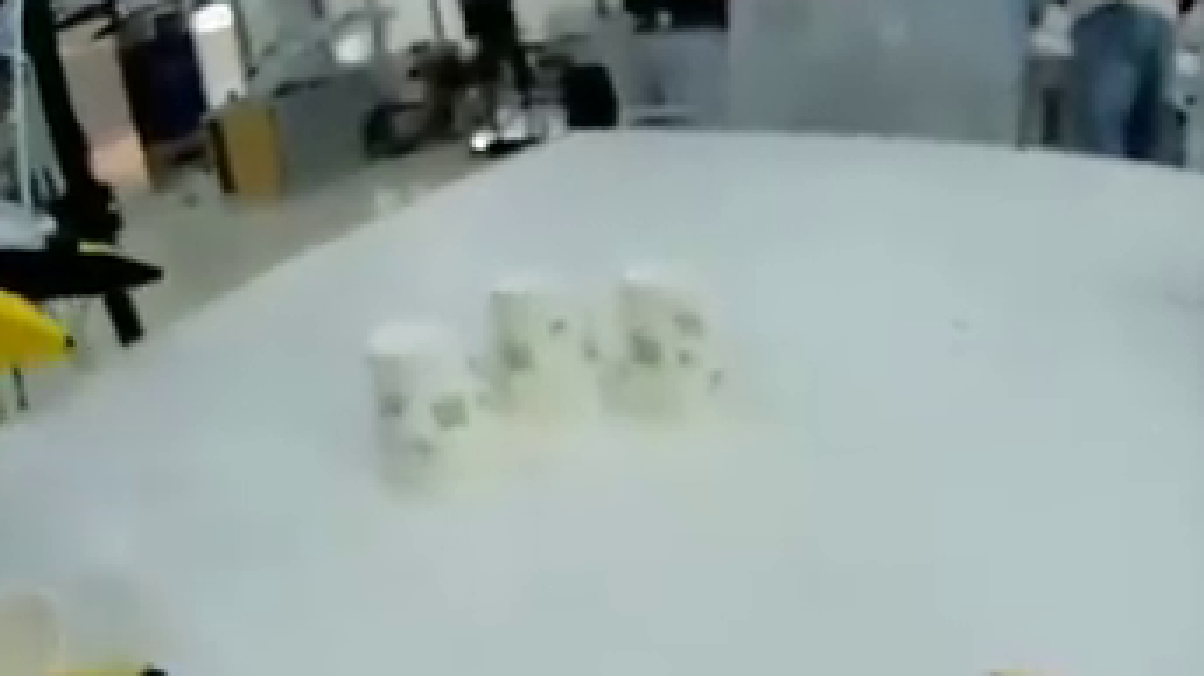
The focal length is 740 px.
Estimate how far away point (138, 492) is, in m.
0.427
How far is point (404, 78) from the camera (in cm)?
549.0
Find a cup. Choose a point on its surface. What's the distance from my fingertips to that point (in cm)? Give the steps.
Where the fingertips would meet: pixel (624, 660), depth ≈ 12.8 cm
Cup: pixel (428, 390), depth ≈ 36.1 cm
Forward = object depth - fingertip depth = 36.1 - 12.8 = 23.3 cm
Right of the fingertips ≈ -7.7 cm
Down from the fingertips ≈ -3.9 cm
Straight-line distance = sqrt(forward^2 + right^2 + down^2) = sqrt(23.3^2 + (-7.7)^2 + (-3.9)^2) = 24.8 cm
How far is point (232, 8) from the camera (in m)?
5.137
